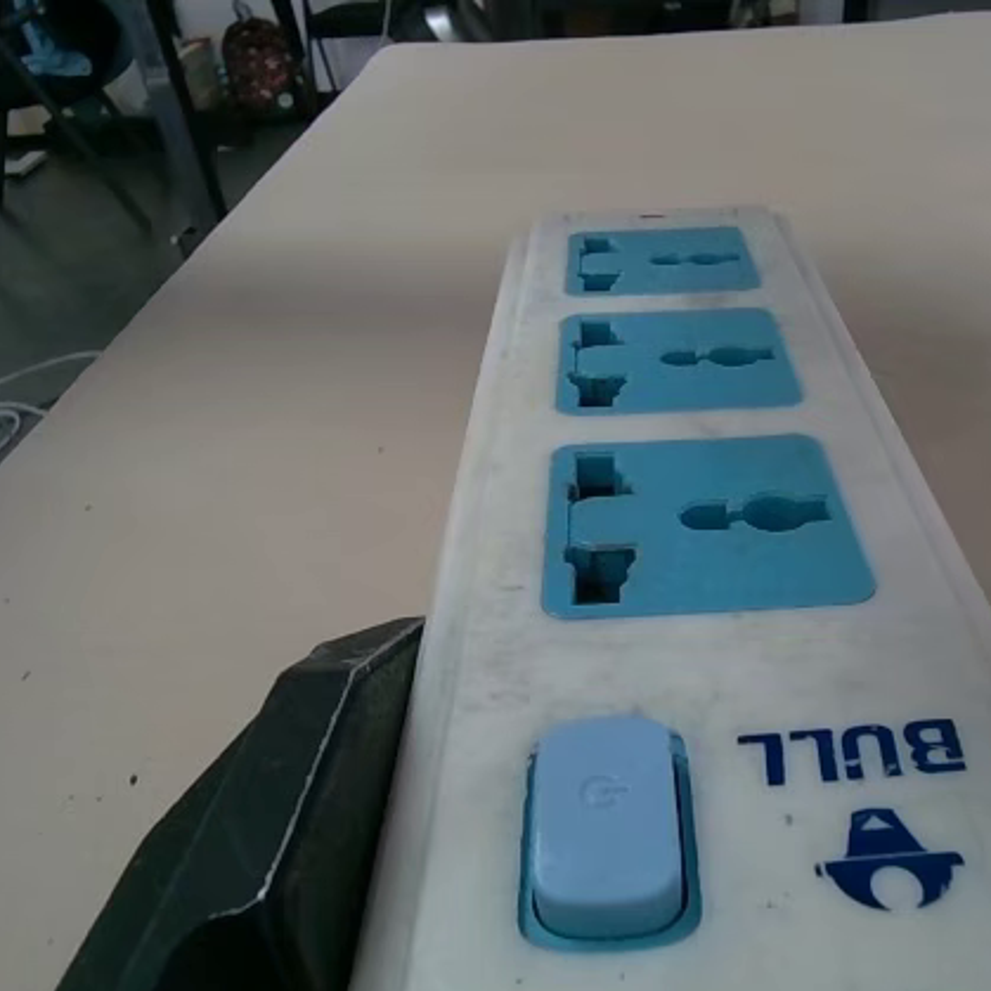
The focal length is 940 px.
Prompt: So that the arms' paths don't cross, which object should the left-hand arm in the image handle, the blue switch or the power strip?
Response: the blue switch

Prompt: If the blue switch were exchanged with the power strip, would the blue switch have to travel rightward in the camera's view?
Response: yes

